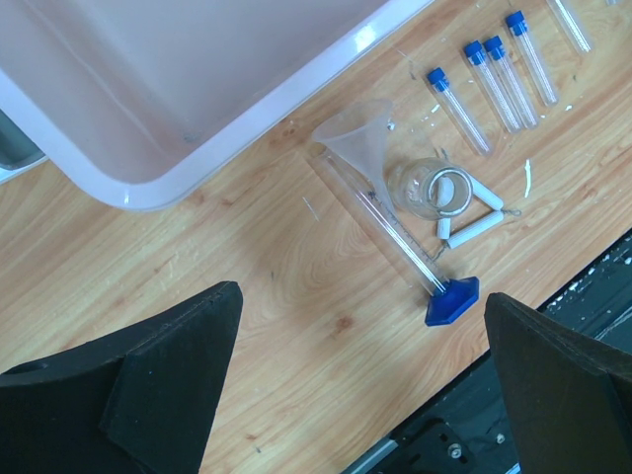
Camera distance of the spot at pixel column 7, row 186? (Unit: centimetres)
About 32.8 centimetres
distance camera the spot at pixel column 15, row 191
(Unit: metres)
About 0.329 metres
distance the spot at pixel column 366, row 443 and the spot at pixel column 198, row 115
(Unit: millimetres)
About 323 millimetres
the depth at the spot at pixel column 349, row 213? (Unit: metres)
About 0.355 metres
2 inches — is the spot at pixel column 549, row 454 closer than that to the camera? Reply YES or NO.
NO
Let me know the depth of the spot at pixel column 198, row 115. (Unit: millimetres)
About 328 millimetres
